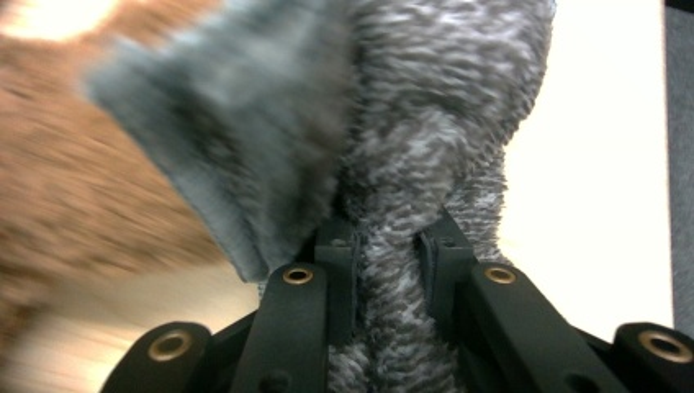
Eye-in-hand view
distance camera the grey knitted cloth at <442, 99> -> 7.8cm
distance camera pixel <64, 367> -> 10.7cm
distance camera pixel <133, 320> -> 11.2cm
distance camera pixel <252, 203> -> 8.1cm
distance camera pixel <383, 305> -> 7.9cm
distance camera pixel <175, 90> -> 6.8cm
